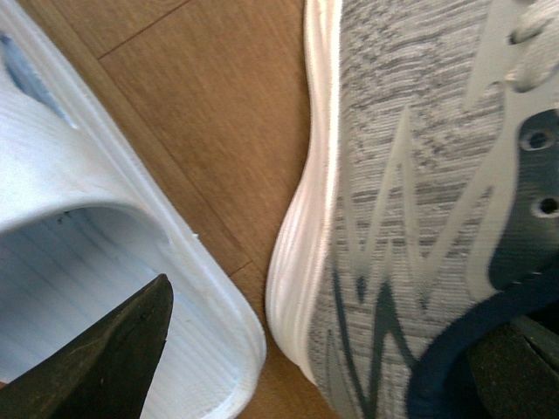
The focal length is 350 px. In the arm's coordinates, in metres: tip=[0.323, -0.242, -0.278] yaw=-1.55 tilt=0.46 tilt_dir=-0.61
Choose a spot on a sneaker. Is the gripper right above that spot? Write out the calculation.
Sneaker: pixel (410, 175)
Where the gripper would land: (257, 236)
Gap right in the picture ~ 0.021 m
Gap up in the picture ~ 0.034 m
Picture right, in the arm's axes = (cos(yaw), sin(yaw)) = (cos(-1.55), sin(-1.55)) = (0.021, -1.000)
Picture up, in the arm's axes = (-sin(yaw), cos(yaw)) = (1.000, 0.021)
Move = gap right * picture right + gap up * picture up = 0.021 * (0.021, -1.000) + 0.034 * (1.000, 0.021) = (0.034, -0.020) m
Goal = tip + move = (0.323, -0.242) + (0.034, -0.020) = (0.357, -0.262) m
Distance to move = sqrt(0.034**2 + (-0.020)**2) = 0.039 m
Lined up (within 0.02 m)? 0.039 >= 0.02, so no
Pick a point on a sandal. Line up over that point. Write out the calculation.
Sandal: pixel (104, 261)
Where the gripper would land: (257, 236)
Gap right in the picture ~ -0.064 m
Gap up in the picture ~ -0.004 m
Picture right, in the arm's axes = (cos(yaw), sin(yaw)) = (cos(-1.55), sin(-1.55)) = (0.021, -1.000)
Picture up, in the arm's axes = (-sin(yaw), cos(yaw)) = (1.000, 0.021)
Move = gap right * picture right + gap up * picture up = -0.064 * (0.021, -1.000) + (-0.004) * (1.000, 0.021) = (-0.005, 0.064) m
Goal = tip + move = (0.323, -0.242) + (-0.005, 0.064) = (0.318, -0.178) m
Distance to move = sqrt((-0.005)**2 + 0.064**2) = 0.064 m
Lined up already (within 0.02 m)? 0.064 >= 0.02, so no
